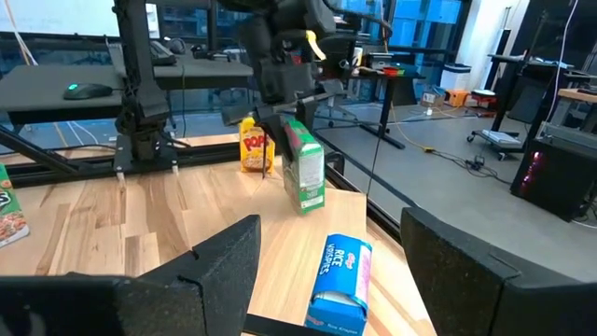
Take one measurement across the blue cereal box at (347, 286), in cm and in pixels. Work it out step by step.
True size ~ 3.4 cm
Endpoints: (316, 279), (368, 292)
Apparent size = sqrt((368 - 316)**2 + (292 - 279)**2) = 54 px
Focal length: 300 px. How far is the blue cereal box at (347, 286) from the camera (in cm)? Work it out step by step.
Distance from the camera = focal length * true size / apparent size = 300 * 3.4 / 54 = 18.9 cm
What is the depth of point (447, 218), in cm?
217.5
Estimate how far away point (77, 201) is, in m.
0.551
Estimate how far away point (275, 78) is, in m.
0.411
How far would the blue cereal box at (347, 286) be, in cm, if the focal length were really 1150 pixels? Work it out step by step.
Distance from the camera = focal length * true size / apparent size = 1150 * 3.4 / 54 = 72.4 cm
